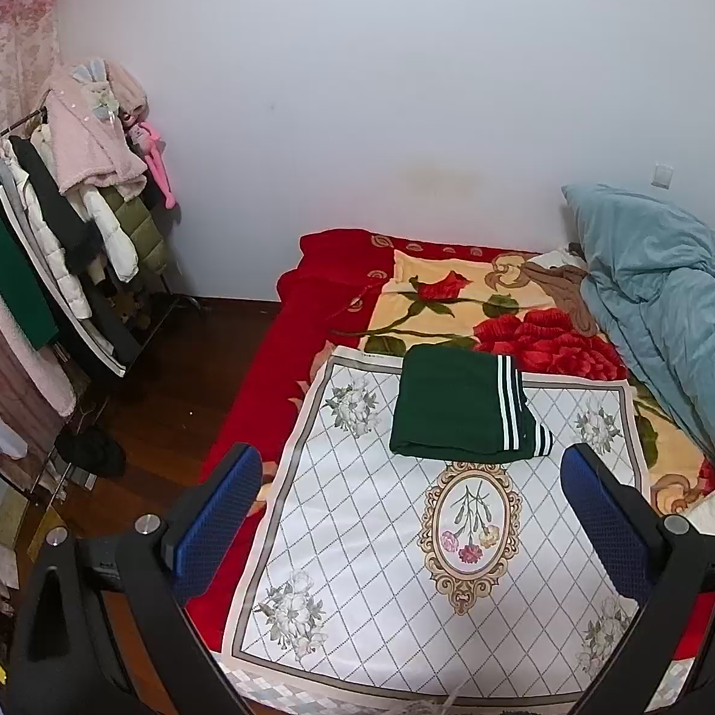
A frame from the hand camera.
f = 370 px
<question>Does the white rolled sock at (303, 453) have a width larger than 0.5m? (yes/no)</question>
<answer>I don't see any white rolled sock in this image.</answer>
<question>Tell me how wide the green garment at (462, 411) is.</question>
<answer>approx. 0.315m</answer>
